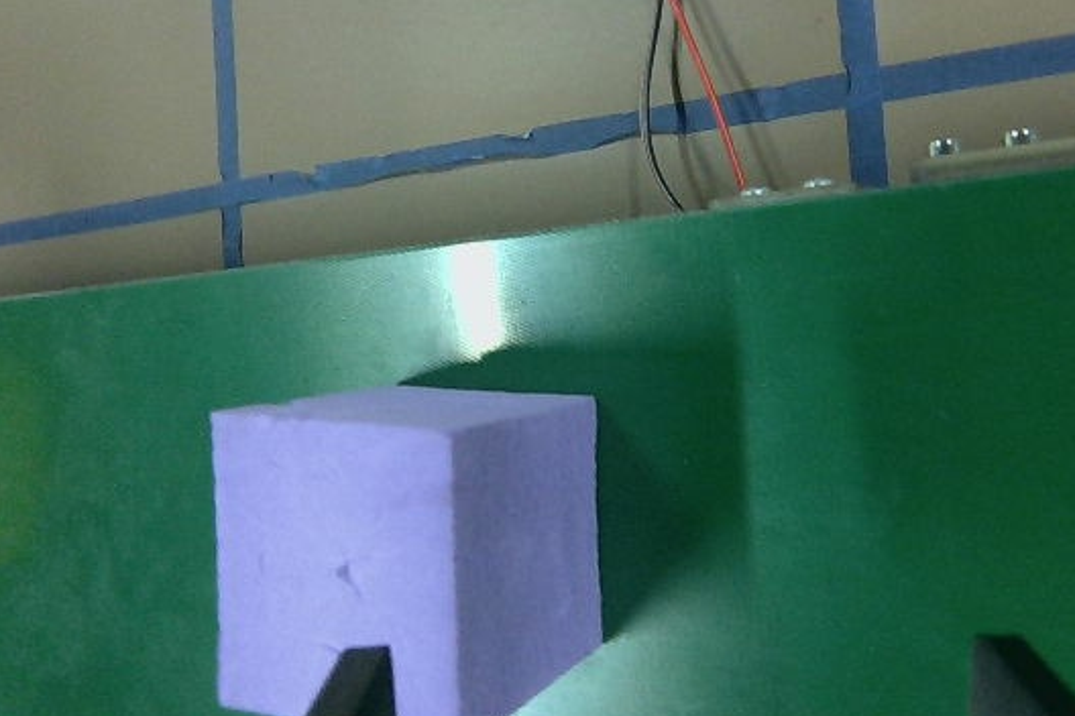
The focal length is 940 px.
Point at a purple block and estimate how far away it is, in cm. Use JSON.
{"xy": [414, 519], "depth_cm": 18.0}
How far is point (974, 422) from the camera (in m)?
0.19
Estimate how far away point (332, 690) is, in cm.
12.9
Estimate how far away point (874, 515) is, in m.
0.20
